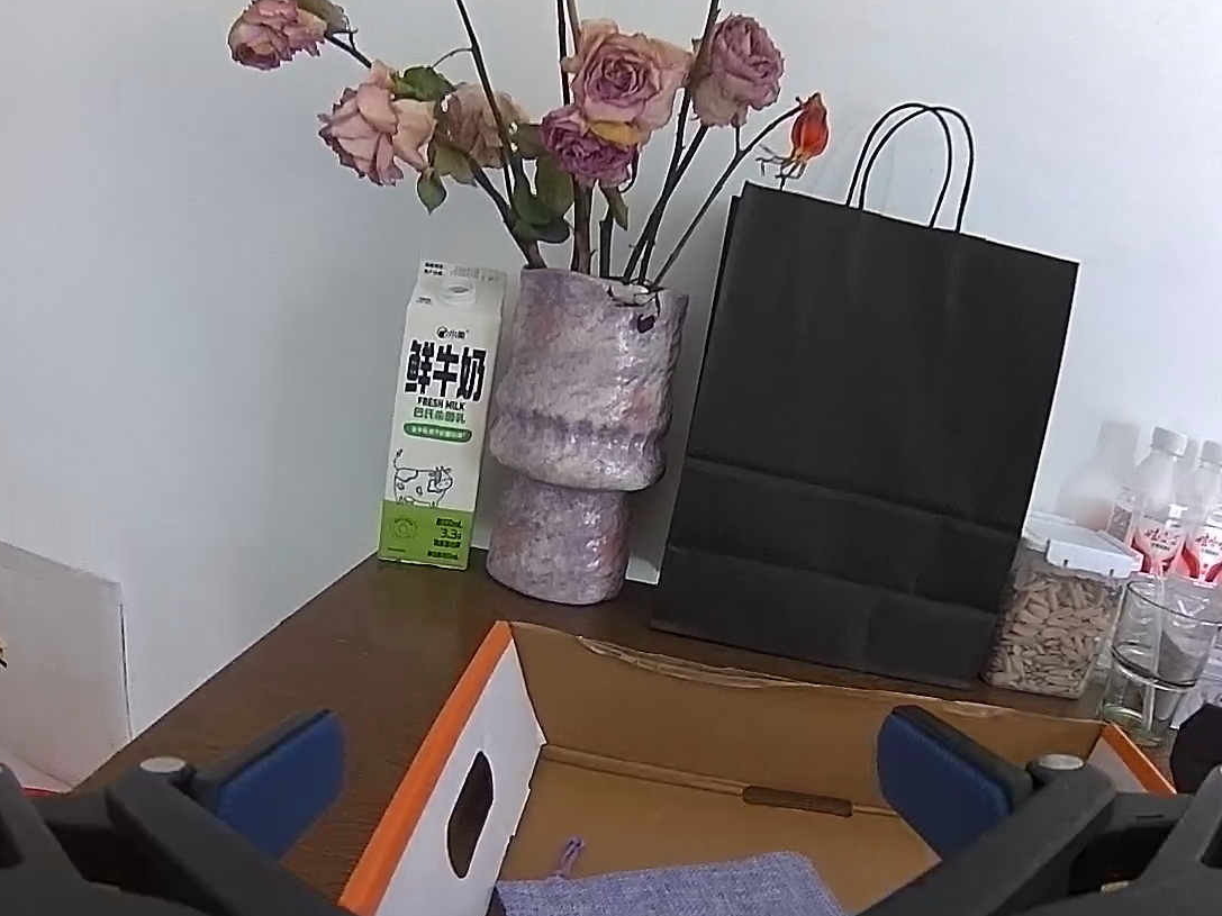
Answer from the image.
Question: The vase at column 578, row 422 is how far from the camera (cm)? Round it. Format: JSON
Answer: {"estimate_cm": 58}

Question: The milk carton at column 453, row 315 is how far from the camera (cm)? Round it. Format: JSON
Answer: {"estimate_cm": 60}

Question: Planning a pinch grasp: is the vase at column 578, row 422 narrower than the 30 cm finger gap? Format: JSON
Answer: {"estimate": true}

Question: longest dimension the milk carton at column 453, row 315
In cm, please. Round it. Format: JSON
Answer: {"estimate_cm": 23}

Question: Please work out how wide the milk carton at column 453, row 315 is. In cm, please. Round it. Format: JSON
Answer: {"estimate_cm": 7}

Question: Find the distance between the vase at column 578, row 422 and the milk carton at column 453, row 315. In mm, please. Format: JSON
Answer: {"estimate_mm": 128}

